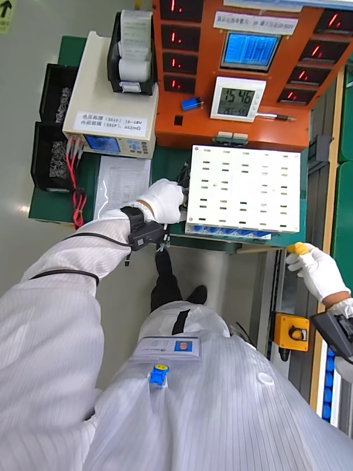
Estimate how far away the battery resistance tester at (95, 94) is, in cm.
56.7
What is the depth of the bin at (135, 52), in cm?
53.0
